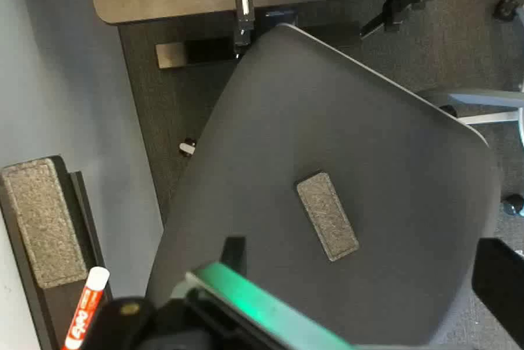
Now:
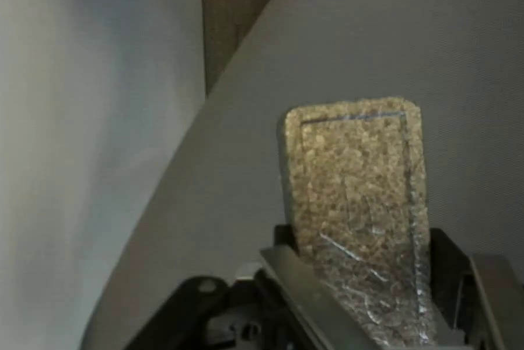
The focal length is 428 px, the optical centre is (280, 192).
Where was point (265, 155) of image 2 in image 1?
[245, 179]
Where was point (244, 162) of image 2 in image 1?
[234, 185]
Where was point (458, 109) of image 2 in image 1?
[342, 140]
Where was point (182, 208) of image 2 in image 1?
[201, 217]
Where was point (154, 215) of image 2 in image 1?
[183, 224]
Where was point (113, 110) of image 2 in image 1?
[98, 149]
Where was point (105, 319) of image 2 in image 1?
[163, 291]
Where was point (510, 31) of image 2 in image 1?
[360, 99]
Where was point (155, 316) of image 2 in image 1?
on the gripper
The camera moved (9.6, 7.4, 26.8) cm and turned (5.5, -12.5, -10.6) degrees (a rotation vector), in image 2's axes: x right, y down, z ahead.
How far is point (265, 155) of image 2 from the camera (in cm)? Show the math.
Match in image 1: (245, 179)
Lens distortion: small
Without the rotation = (245, 179) rotated by (-5.5, 12.5, 10.6) degrees = (338, 223)
Shift in x = 338 − 265 = 73 px
Pixels from centre = 338 − 280 = 58 px
Depth = (focal length × move right − pixels from centre × move ahead) ÷ shift = (428 × 9.6 − 58 × 26.8) ÷ 73 = (4108.8 − 1554.4) ÷ 73 = 2554.4 ÷ 73 = 35.0 cm
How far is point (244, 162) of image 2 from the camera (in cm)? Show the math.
Match in image 1: (234, 185)
Lens distortion: small
Without the rotation = (234, 185) rotated by (-5.5, 12.5, 10.6) degrees = (326, 226)
Shift in x = 326 − 244 = 82 px
Pixels from centre = 326 − 280 = 46 px
Depth = (focal length × move right − pixels from centre × move ahead) ÷ shift = (428 × 9.6 − 46 × 26.8) ÷ 82 = (4108.8 − 1232.8) ÷ 82 = 2876 ÷ 82 = 35.1 cm
